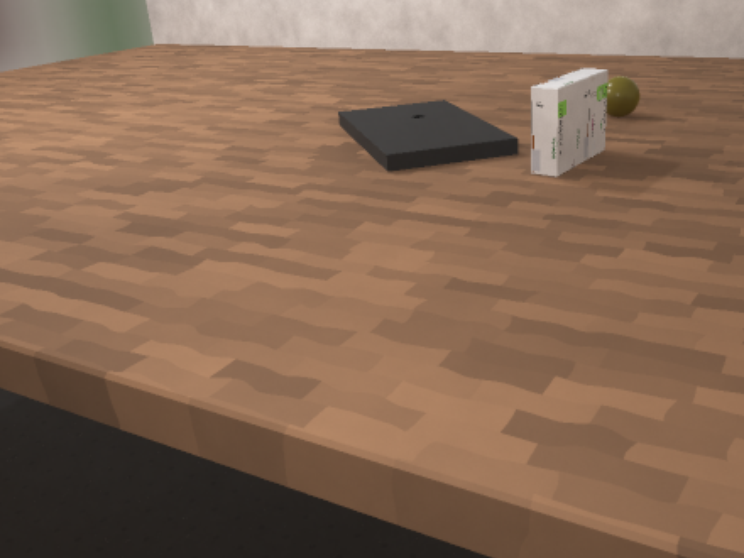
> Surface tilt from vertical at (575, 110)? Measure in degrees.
0
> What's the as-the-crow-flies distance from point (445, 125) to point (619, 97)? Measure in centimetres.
17.1
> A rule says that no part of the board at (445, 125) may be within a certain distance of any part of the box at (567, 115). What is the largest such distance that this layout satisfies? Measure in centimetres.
3.7
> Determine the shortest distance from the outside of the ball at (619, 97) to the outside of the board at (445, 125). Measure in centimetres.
12.3
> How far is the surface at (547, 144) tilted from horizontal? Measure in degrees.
90
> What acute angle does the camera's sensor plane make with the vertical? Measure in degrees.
23
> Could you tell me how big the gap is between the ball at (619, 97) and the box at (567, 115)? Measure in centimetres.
10.5
